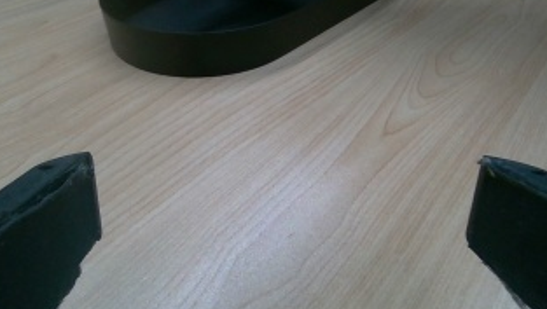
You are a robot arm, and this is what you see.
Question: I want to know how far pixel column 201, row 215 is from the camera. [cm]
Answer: approx. 16.4cm

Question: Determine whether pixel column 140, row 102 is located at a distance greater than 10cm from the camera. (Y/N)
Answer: Y

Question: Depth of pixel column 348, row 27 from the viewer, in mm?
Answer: approx. 301mm

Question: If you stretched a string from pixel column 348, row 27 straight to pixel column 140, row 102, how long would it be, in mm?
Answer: approx. 174mm

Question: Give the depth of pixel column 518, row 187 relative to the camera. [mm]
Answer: approx. 78mm

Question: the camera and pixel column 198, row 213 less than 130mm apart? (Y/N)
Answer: N

